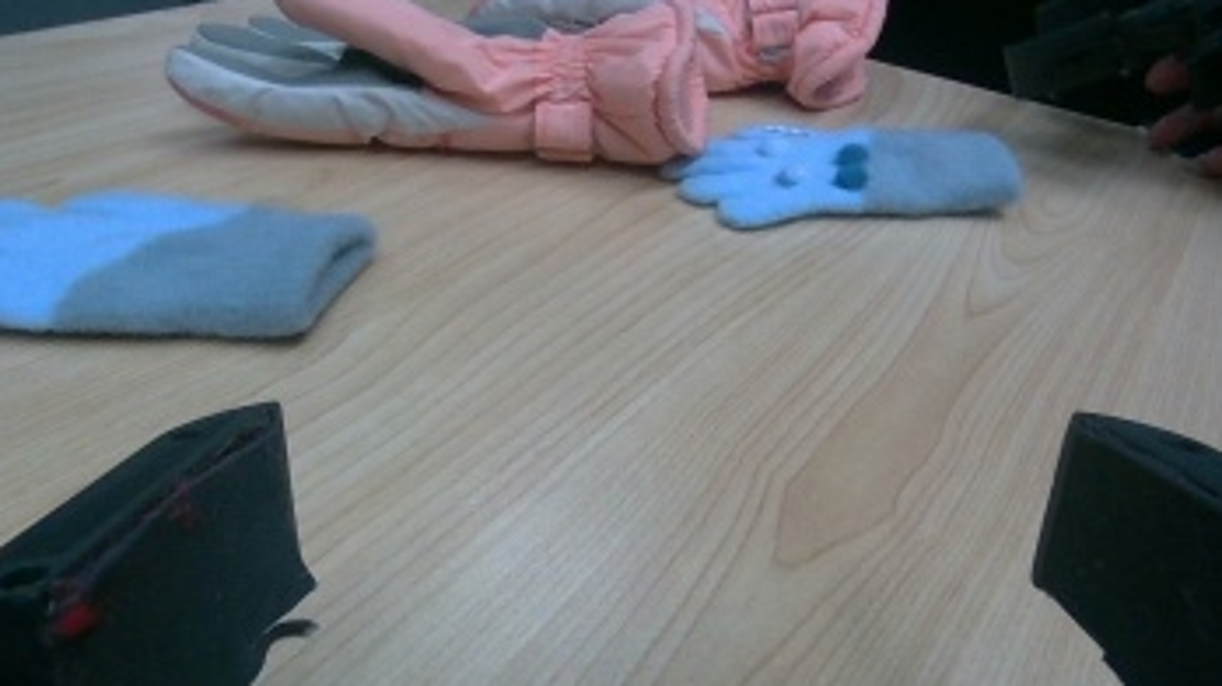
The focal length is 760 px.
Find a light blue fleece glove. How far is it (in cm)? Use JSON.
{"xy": [779, 173], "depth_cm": 29.0}
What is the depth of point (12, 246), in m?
0.216
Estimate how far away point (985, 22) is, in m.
0.472
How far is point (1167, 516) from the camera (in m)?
0.073
